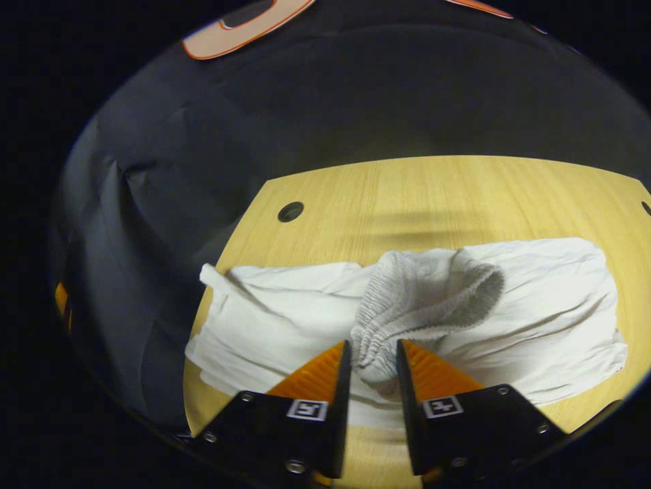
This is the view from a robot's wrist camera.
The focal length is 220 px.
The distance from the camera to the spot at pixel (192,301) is 53 centimetres.
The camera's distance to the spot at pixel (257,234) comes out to 40 centimetres.
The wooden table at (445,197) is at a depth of 29 centimetres.
